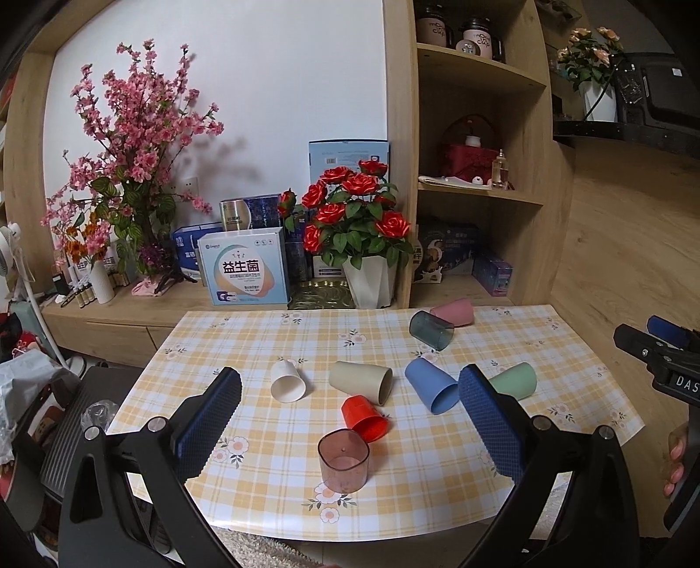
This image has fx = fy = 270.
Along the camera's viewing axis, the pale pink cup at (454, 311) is 65.5 cm out.
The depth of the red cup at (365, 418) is 37.3 cm.
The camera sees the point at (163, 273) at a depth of 96.8 cm.
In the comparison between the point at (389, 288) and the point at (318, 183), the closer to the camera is the point at (318, 183).
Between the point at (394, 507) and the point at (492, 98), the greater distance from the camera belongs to the point at (492, 98).
